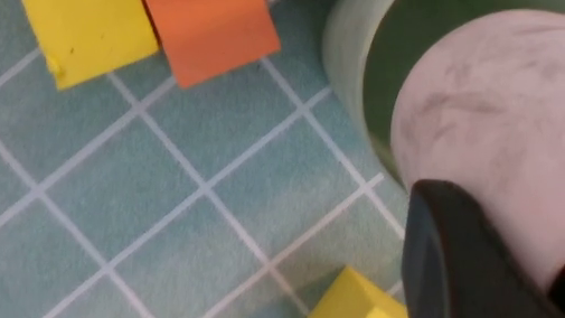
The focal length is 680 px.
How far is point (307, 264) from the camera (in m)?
0.27
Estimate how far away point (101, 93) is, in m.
0.26
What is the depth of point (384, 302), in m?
0.25
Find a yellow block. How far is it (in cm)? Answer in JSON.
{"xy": [86, 13], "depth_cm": 21.9}
